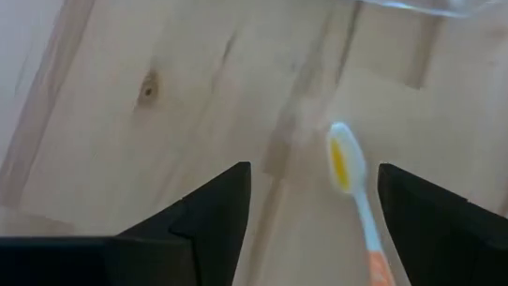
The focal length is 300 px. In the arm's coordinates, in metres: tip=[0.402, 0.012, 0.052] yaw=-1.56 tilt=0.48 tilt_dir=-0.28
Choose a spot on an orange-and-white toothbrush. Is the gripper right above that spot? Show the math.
Orange-and-white toothbrush: pixel (353, 184)
Spot straight below the gripper: (296, 169)
Error right in the picture: about 0.029 m
Error up in the picture: about -0.007 m
Picture right, in the arm's axes = (cos(yaw), sin(yaw)) = (cos(-1.56), sin(-1.56)) = (0.011, -1.000)
Picture up, in the arm's axes = (-sin(yaw), cos(yaw)) = (1.000, 0.011)
Move = error right * picture right + error up * picture up = 0.029 * (0.011, -1.000) + (-0.007) * (1.000, 0.011) = (-0.007, -0.029) m
New position = tip + move = (0.402, 0.012) + (-0.007, -0.029) = (0.395, -0.017) m
Length of the move = sqrt((-0.007)^2 + (-0.029)^2) = 0.030 m
Lined up (within 0.02 m)? 0.030 >= 0.02, so no
